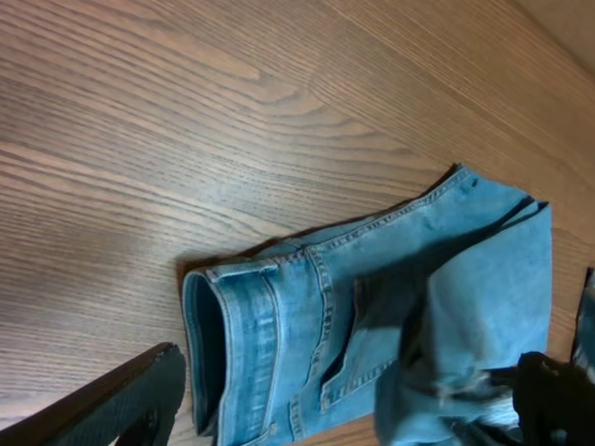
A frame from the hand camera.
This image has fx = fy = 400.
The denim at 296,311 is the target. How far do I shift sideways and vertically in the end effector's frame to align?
left 4.0 cm; down 11.4 cm
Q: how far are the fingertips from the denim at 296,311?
20.3 cm
